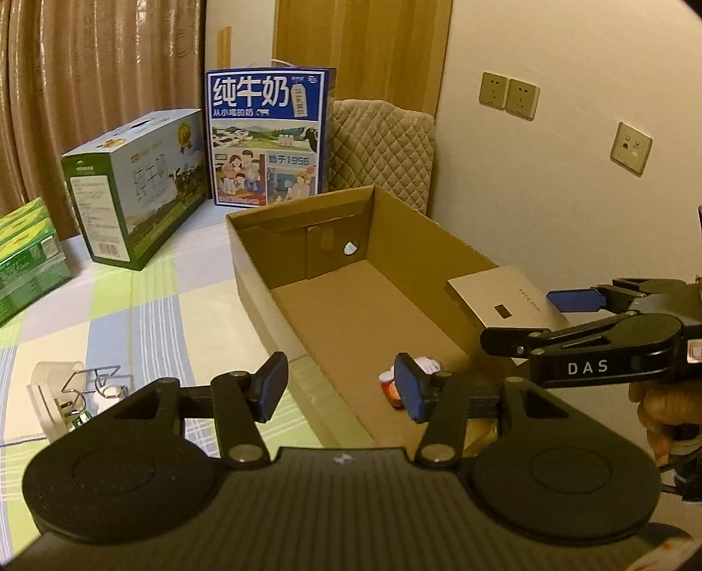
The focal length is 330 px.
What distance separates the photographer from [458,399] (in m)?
0.084

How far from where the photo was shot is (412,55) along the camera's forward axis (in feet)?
2.265

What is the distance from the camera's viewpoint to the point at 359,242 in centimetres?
49.2

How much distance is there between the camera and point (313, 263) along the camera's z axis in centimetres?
46.0

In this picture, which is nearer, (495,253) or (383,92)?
(383,92)

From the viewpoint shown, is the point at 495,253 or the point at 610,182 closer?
the point at 610,182

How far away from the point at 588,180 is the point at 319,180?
1.918 feet

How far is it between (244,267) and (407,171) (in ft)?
2.037

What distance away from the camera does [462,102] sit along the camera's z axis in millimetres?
765

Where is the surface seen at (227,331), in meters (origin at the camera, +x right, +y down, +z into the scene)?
(-0.144, 0.064, 0.388)

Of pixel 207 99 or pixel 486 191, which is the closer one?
pixel 207 99

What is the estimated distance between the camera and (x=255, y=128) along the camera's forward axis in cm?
52.6

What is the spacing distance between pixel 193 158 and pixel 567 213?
819 millimetres

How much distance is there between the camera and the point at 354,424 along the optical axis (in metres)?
0.179

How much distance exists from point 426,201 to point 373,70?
0.398 meters

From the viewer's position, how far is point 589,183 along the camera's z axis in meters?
0.549

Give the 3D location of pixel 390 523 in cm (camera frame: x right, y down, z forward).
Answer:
(0.8, 4.0, 4.2)
